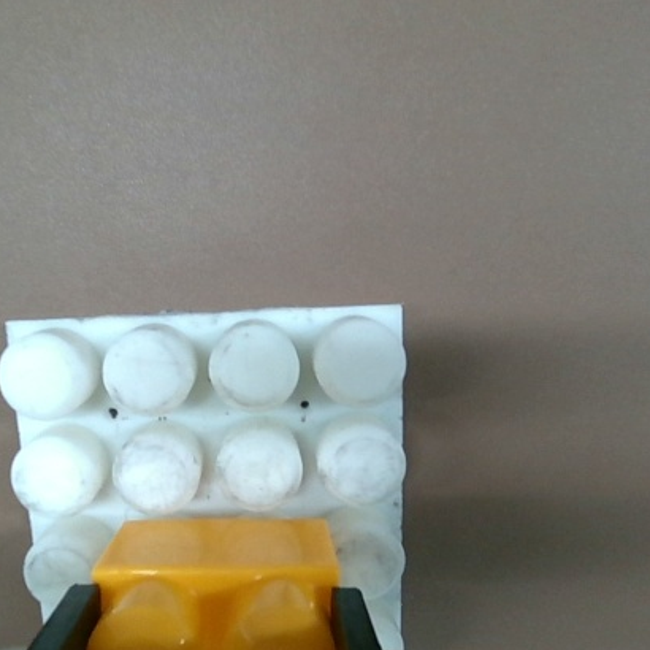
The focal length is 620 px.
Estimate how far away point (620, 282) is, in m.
0.20
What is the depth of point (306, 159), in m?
0.19
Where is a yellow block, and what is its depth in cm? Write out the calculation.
Pixel: (222, 598)
Edges: (102, 616), (328, 616)
Apparent size = 328 - 102 = 226 px
Physical size ≈ 5.3 cm
Distance from the camera = focal length * physical size / apparent size = 620 * 5.3 / 226 = 14.5 cm
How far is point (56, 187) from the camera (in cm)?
19.5
